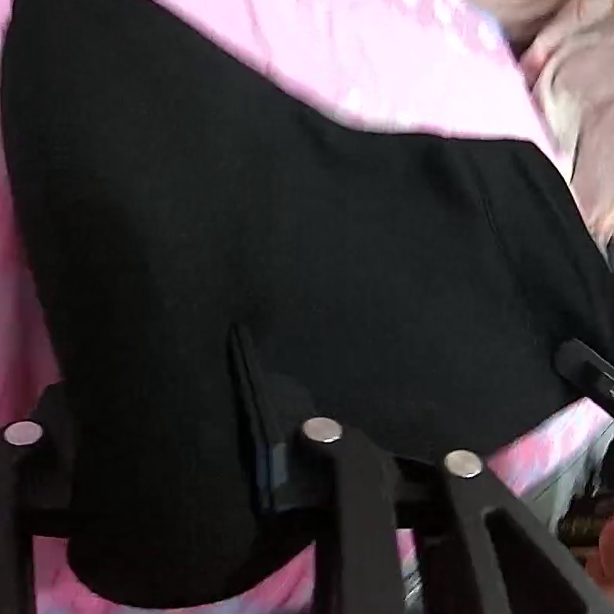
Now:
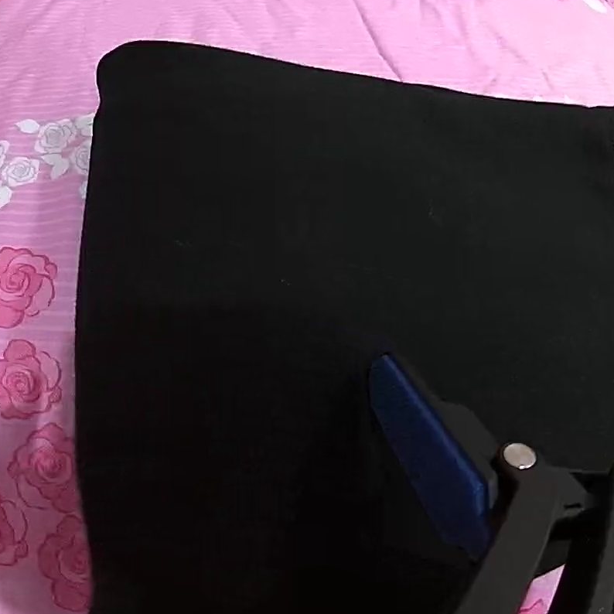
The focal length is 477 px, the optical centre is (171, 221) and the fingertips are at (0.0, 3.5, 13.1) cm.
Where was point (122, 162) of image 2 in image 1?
[34, 91]
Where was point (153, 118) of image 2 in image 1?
[74, 50]
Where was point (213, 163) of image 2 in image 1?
[128, 109]
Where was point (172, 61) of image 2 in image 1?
out of view
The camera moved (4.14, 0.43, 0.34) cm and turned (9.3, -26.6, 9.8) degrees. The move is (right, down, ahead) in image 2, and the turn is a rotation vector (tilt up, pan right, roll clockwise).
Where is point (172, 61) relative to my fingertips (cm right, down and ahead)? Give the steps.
Same point in image 1: out of view, so can't triangulate
Estimated depth ≈ 18.7 cm
Right of the camera ≈ 0.0 cm
Down from the camera ≈ -6.5 cm
Offset = (right, down, depth) - fingertips = (0.0, -6.5, 18.7) - (0.0, 3.5, 13.1) = (0.0, -10.0, 5.6) cm
Between the fingers? no
